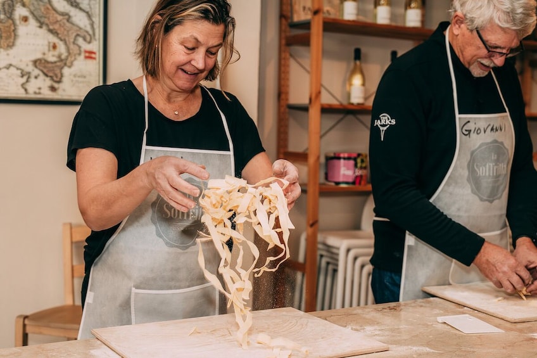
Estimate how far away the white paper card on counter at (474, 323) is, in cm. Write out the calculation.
Edge pixels: (436, 319), (503, 332)
Real span ≈ 17.1 cm
Span in the image = √((503 − 436)² + (332 − 319)²) = 68 px
Focal length ≈ 630 px
Depth = focal length × real span / span in the image = 630 × 17.1 / 68 = 158.4 cm
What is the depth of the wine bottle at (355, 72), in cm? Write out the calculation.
Edge pixels: (356, 47), (356, 104)
Real span ≈ 31.5 cm
Span in the image = 104 − 47 = 57 px
Depth = focal length × real span / span in the image = 630 × 31.5 / 57 = 348.2 cm
